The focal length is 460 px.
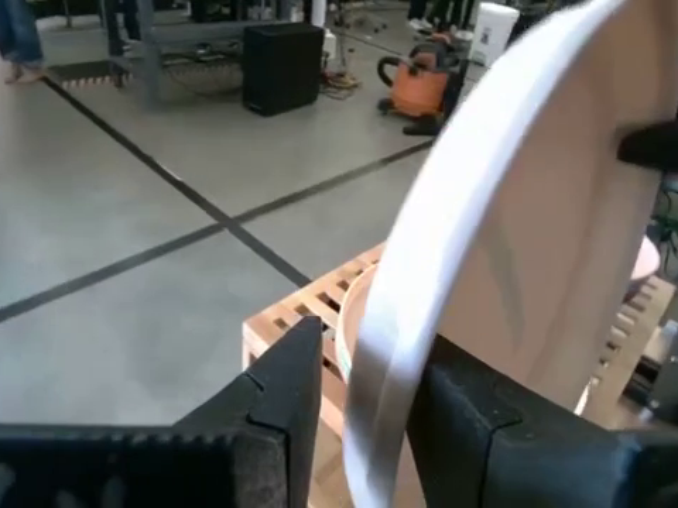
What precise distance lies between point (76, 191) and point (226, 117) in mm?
1343

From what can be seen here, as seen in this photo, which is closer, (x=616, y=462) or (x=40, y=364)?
(x=616, y=462)

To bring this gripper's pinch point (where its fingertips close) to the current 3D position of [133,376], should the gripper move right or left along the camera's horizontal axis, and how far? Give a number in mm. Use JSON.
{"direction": "left", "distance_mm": 700}

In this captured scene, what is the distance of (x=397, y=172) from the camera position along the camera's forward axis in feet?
9.993

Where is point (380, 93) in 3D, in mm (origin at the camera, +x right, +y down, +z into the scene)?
(383, -1494, 4281)

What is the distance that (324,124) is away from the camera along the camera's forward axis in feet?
11.448

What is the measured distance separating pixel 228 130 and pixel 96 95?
1111mm

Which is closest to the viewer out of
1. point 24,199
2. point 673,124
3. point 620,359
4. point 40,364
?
point 673,124

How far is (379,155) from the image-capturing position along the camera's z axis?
320.1 centimetres

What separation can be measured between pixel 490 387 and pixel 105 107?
12.210ft

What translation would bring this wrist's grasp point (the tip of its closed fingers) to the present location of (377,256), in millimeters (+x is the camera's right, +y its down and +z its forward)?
(34, -18, 368)

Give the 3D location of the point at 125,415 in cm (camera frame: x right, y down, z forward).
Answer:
(-66.8, 50.4, 139.1)

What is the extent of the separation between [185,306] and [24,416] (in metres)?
0.643

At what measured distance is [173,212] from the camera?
7.602ft

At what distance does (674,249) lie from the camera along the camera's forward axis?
2506mm

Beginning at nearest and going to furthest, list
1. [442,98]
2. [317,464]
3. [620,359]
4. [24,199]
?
[620,359]
[317,464]
[24,199]
[442,98]

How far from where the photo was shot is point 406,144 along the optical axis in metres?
3.429

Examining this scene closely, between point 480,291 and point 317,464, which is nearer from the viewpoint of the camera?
point 480,291

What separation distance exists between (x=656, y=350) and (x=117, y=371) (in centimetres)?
149.3

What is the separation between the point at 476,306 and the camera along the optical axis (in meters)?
0.149

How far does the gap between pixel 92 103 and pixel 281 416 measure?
12.522 feet

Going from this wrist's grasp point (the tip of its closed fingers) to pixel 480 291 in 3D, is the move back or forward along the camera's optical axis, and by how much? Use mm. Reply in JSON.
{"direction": "forward", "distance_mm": 39}

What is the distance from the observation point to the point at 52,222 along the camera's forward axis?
210.2cm

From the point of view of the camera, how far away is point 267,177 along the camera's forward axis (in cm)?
275.9

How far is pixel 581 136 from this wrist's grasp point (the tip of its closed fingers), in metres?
0.116

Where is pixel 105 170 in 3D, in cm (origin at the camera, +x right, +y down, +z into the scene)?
(-133.2, -47.9, 254.7)

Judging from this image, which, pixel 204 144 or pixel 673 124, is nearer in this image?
pixel 673 124
